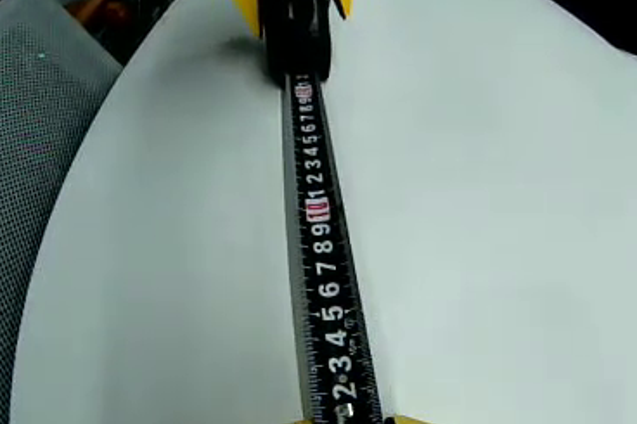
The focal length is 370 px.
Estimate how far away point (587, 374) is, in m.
0.13
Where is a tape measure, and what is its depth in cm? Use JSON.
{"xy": [343, 397], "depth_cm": 11.8}
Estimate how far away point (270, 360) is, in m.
0.14
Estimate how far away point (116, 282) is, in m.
0.16
